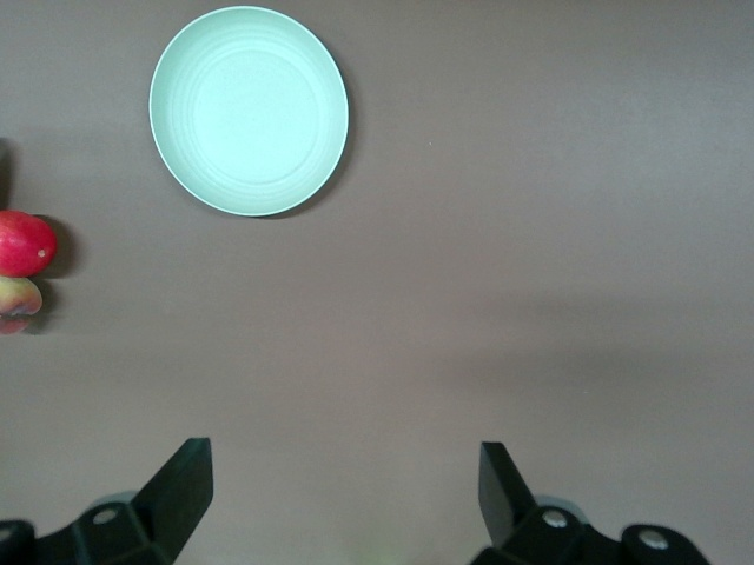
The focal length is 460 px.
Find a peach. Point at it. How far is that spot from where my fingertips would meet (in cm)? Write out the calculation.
Where the fingertips would meet: at (350, 450), depth ≈ 16.4 cm
Peach: at (18, 300), depth ≈ 54.7 cm
Forward = object depth - fingertip depth = 54.7 - 16.4 = 38.3 cm
Right of the fingertips ≈ -42.8 cm
Down from the fingertips ≈ -4.0 cm
Straight-line distance = √(forward² + right² + down²) = √(38.3² + (-42.8)² + (-4.0)²) = 57.6 cm
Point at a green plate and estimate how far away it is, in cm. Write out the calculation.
Position in the image: (249, 111)
Edge pixels: (149, 111), (348, 111)
Size in pixels = 348 - 149 = 199 px
Actual size ≈ 22.7 cm
Depth = focal length × actual size / size in pixels = 460 × 22.7 / 199 = 52.5 cm
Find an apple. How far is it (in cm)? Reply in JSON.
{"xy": [25, 243], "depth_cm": 51.9}
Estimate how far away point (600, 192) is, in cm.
54.2
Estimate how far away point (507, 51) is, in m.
0.516
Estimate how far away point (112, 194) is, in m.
0.560
